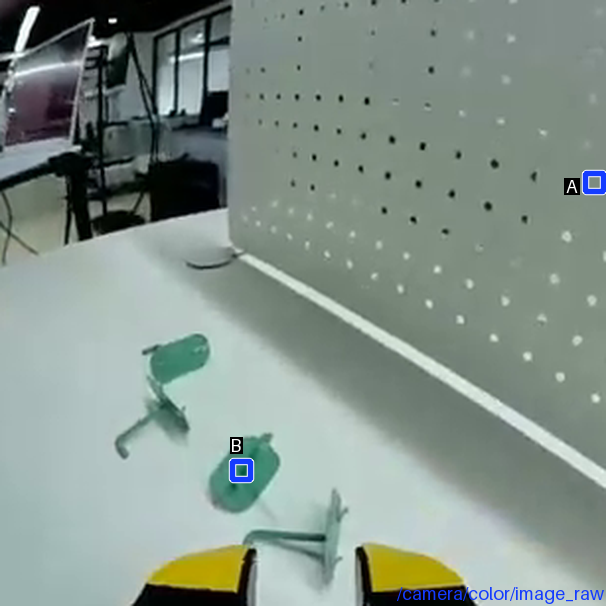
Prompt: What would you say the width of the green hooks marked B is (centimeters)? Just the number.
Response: 2.7

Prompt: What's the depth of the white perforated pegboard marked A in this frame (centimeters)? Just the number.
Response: 15.9

